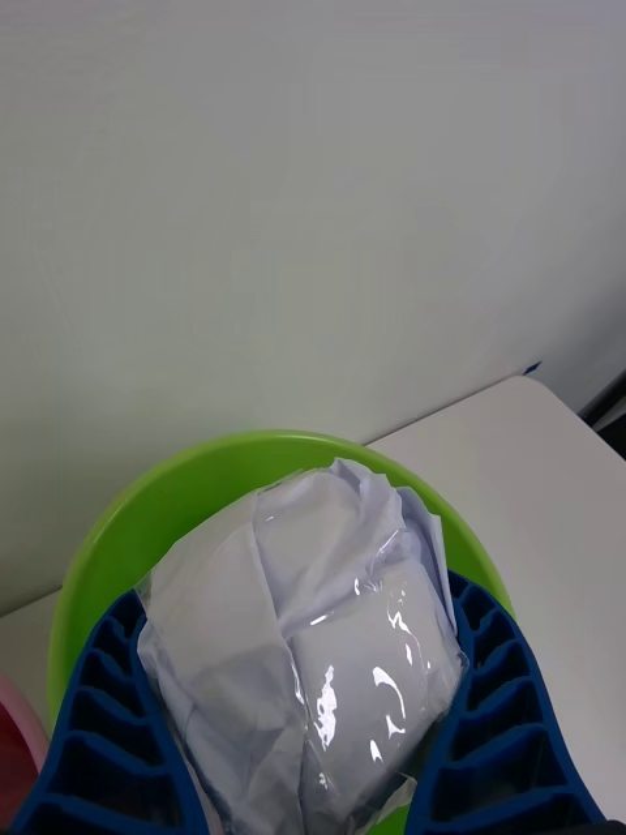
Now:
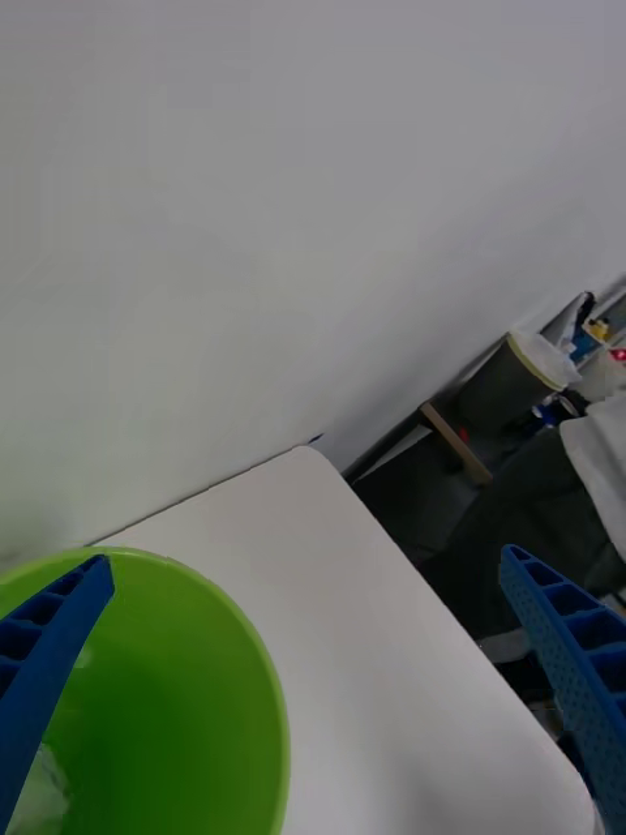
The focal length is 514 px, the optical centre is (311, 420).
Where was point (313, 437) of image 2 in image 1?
[529, 367]
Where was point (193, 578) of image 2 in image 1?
[390, 468]
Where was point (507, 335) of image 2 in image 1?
out of view
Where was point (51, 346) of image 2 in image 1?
[212, 211]
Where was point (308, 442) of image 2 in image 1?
[524, 373]
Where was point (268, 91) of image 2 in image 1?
out of view
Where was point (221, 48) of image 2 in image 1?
out of view
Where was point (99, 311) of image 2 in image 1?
[255, 161]
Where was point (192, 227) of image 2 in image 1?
[344, 26]
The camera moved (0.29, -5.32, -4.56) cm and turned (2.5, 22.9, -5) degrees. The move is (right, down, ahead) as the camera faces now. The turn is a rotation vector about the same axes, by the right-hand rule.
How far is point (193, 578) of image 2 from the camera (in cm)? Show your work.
In image 1: (390, 468)
Lens distortion: small
With the camera's turn undone = (390, 468) rotated by (-2.5, -22.9, 5) degrees = (176, 490)
Shift in y = 490 − 578 = -88 px
Pixels from centre = 490 − 420 = 70 px
Depth = (focal length × move down − pixels from centre × move ahead) / shift = (514 × (-5.32) − 70 × (-4.56)) / (-88) = (-2734.48 − (-319.2)) / (-88) = -2415.28 / (-88) = 27.4 cm
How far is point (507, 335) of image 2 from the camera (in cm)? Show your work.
In image 1: out of view, so can't triangulate
Depth ≈ 139.2 cm
